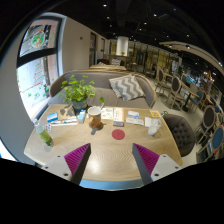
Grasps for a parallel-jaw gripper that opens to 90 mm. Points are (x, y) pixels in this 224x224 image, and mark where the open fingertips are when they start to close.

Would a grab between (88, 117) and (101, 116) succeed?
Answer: Yes

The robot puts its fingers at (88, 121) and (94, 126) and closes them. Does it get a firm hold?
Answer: No

